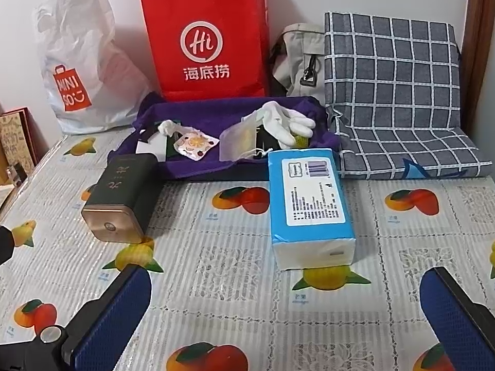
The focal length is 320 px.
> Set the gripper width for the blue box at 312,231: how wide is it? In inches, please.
3.4 inches
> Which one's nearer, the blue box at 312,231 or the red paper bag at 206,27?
the blue box
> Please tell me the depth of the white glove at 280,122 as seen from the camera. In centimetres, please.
47.9 centimetres
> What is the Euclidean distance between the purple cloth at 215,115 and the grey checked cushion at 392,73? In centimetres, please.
35.2 centimetres
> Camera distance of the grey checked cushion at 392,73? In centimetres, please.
53.0 centimetres
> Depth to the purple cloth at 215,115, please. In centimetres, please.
61.8 centimetres
